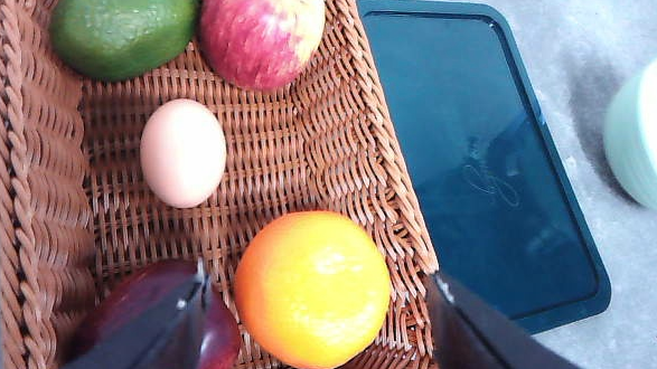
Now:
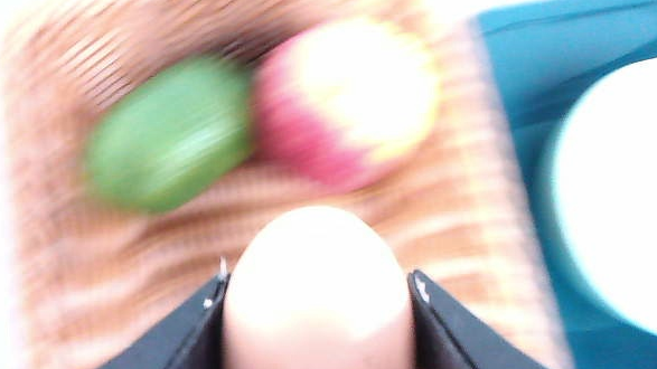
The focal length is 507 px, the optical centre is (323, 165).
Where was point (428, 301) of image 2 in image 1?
on the gripper
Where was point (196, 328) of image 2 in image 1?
on the gripper
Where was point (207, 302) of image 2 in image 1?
on the gripper
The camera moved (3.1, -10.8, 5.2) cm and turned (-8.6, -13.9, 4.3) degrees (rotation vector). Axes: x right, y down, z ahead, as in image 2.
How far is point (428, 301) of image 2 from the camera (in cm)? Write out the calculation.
Match in image 1: it moves with the camera, so can't triangulate
Depth ≈ 10.8 cm
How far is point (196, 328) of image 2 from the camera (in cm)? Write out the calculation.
Match in image 1: it moves with the camera, so can't triangulate
Depth ≈ 9.8 cm
